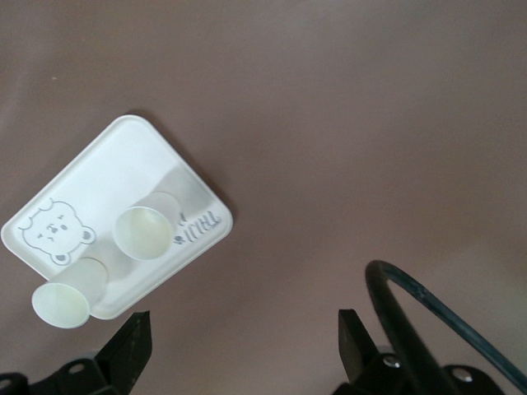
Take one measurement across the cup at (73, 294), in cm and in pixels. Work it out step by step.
True size ≈ 7.3 cm
Opposite edges: (59, 273), (89, 316)
Size in pixels = √((89 − 59)² + (316 − 273)²) = 52 px
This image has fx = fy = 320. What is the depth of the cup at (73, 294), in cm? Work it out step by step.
Distance = focal length × true size ÷ size in pixels = 320 × 7.3 ÷ 52 = 44.9 cm
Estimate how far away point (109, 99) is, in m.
0.418
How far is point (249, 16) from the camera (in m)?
0.383
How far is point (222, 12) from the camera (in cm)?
38.1
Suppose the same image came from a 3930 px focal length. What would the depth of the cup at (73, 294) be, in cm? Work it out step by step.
Distance = focal length × true size ÷ size in pixels = 3930 × 7.3 ÷ 52 = 551.7 cm
